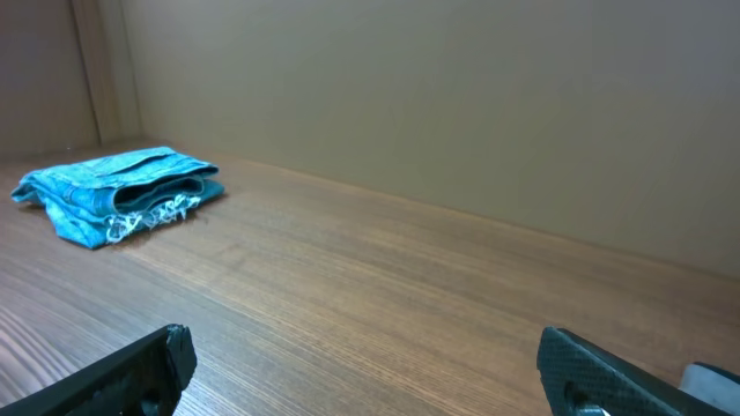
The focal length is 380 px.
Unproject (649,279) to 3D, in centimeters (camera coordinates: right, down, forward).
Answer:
(36.5, 9.3, 47.9)

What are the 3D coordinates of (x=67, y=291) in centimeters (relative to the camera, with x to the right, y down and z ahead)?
(-31.8, 9.1, 39.5)

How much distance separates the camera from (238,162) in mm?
815

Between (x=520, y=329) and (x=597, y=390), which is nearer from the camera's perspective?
(x=597, y=390)

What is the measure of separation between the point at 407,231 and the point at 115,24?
847 millimetres

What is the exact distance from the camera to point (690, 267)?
0.509 metres

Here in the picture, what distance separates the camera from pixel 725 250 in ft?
1.589

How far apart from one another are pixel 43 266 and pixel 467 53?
0.612 m

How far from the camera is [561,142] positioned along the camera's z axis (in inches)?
20.79

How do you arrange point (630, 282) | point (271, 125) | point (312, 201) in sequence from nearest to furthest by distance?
1. point (630, 282)
2. point (312, 201)
3. point (271, 125)

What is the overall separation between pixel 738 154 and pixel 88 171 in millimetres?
883

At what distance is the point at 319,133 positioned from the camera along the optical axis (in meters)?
0.718

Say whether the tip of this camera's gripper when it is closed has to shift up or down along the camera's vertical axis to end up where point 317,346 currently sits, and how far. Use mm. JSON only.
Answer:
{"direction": "down", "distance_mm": 94}

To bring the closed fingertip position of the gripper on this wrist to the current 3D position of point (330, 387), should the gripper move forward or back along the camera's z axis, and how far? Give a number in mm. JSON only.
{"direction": "forward", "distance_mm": 213}

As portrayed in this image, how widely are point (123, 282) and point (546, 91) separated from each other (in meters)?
0.582

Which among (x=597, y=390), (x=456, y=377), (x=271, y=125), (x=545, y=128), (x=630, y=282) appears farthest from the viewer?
(x=271, y=125)

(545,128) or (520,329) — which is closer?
(520,329)

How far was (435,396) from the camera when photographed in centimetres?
30.5

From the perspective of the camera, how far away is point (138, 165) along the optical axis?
61.4cm

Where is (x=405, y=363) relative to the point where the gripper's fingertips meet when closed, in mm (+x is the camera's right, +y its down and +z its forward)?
(35, 105, 240)

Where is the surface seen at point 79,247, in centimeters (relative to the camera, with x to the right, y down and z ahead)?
(-36.7, 5.3, 47.5)

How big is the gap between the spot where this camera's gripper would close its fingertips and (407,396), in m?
0.243

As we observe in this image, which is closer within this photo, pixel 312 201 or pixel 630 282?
pixel 630 282

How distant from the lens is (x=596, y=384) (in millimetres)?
74

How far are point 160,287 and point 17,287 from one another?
0.146m

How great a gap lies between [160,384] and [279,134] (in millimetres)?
721

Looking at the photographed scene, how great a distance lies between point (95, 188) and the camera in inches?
19.69
